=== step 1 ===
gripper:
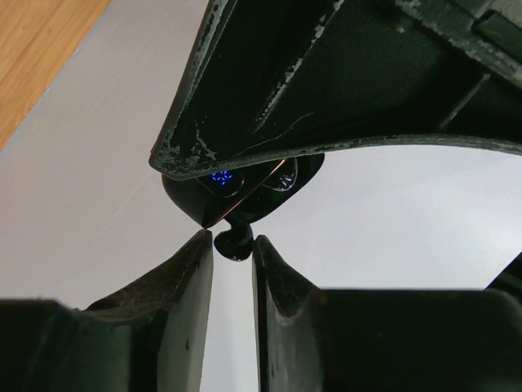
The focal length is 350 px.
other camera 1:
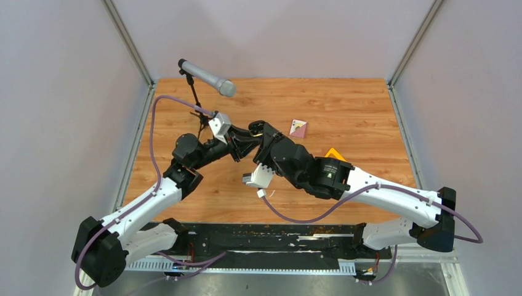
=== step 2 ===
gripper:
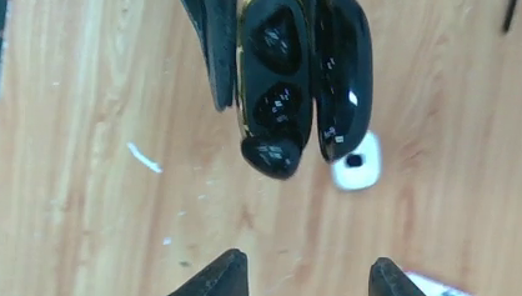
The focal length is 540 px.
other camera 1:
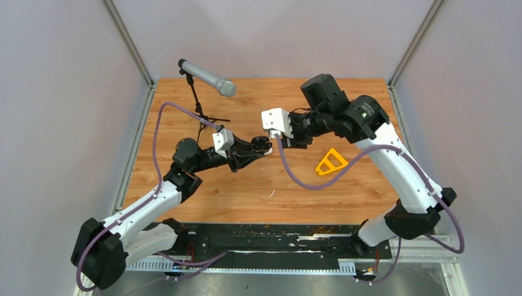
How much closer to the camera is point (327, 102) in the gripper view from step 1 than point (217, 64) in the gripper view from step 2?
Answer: 3.5 inches
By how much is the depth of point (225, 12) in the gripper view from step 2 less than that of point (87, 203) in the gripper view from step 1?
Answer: 19.0 inches
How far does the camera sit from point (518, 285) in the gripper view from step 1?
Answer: 79.0 inches
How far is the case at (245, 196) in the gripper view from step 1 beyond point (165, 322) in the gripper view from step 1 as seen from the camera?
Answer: 2.1 inches
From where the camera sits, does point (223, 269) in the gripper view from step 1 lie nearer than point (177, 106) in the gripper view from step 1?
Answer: no
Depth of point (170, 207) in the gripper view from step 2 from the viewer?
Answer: 18.2 inches
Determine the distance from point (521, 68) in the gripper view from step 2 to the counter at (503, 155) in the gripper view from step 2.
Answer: 3.7 inches
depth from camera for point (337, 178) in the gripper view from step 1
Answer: 27.0 inches
